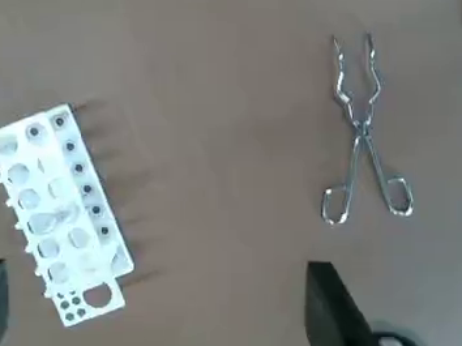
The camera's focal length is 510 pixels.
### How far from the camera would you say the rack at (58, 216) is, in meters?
Estimated at 0.530 m.

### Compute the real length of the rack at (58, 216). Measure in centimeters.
22.3 cm.

